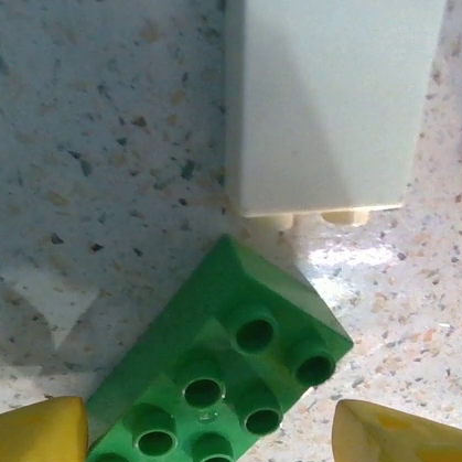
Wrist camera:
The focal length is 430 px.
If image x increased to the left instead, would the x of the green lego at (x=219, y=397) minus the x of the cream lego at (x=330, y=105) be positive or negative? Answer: positive
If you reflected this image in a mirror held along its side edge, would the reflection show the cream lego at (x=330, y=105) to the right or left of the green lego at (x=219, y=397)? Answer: left
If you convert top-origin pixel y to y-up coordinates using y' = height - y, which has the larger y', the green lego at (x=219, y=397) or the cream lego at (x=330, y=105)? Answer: the cream lego
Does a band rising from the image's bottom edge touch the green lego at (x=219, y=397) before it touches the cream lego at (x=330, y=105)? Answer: yes
